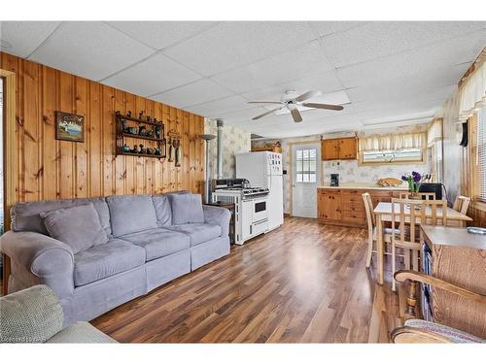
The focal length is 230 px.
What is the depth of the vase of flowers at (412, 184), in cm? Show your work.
Endpoints: (412, 171), (412, 198)
Actual size ≈ 35.8 cm
Size in pixels = 198 − 171 = 27 px
Distance = focal length × actual size ÷ size in pixels = 230 × 35.8 ÷ 27 = 305.0 cm
